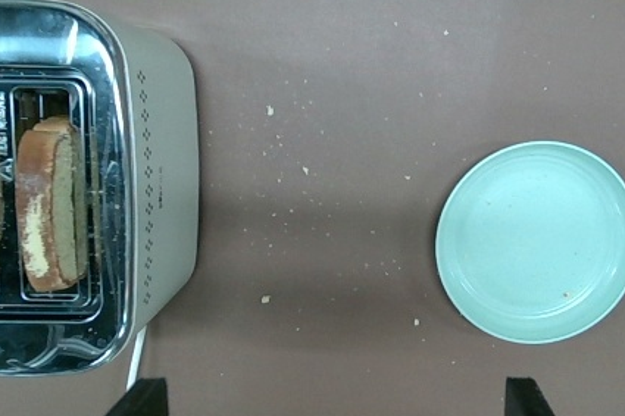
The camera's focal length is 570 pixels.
1. Figure out the distance from the fingertips to the plate at 538,232.
42.8 centimeters
2. Figure out the distance from the fingertips to the toaster at 19,58.
31.0 centimeters
